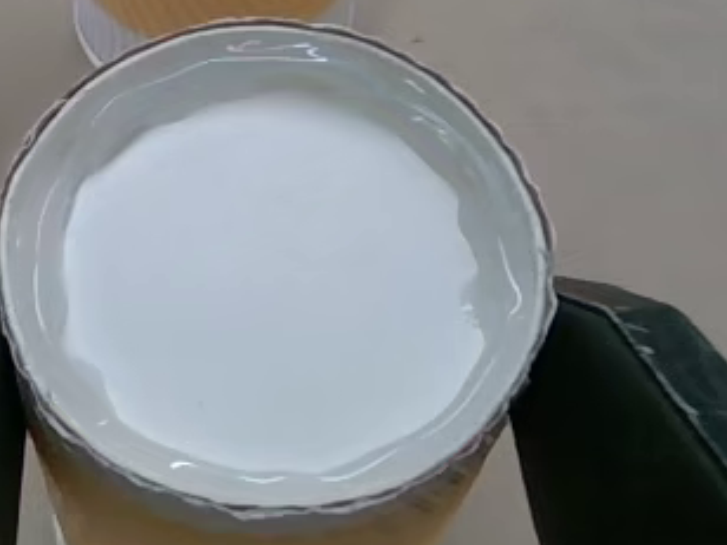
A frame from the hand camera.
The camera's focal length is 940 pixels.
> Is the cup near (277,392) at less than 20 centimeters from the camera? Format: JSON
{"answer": true}
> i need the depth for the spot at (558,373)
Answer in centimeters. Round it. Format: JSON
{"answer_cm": 9}
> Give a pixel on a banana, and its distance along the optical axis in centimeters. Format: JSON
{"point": null, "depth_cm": null}
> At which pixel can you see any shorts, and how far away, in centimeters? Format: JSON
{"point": null, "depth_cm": null}
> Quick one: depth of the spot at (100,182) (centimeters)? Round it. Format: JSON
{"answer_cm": 9}
